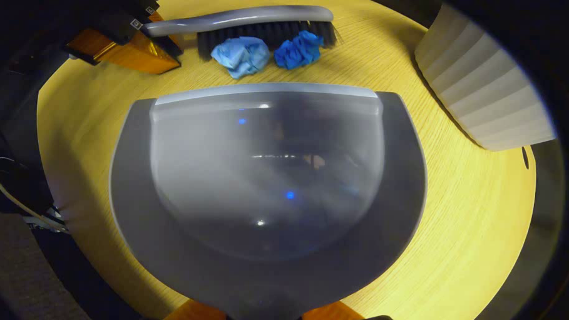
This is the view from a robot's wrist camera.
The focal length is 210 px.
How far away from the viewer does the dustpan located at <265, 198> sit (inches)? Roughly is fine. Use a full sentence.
Measured from the camera, the dustpan located at <265, 198> is 5 inches away.
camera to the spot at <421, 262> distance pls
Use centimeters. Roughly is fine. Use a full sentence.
The camera is separated from the spot at <421, 262> by 11 centimeters.
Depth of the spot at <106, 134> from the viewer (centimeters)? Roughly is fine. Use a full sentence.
From the lens, the spot at <106, 134> is about 13 centimeters away.
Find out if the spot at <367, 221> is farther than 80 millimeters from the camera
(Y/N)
Y
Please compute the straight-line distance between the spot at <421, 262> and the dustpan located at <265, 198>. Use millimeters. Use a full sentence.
The straight-line distance between the spot at <421, 262> and the dustpan located at <265, 198> is 136 millimeters.
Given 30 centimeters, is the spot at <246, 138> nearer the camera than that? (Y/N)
Y
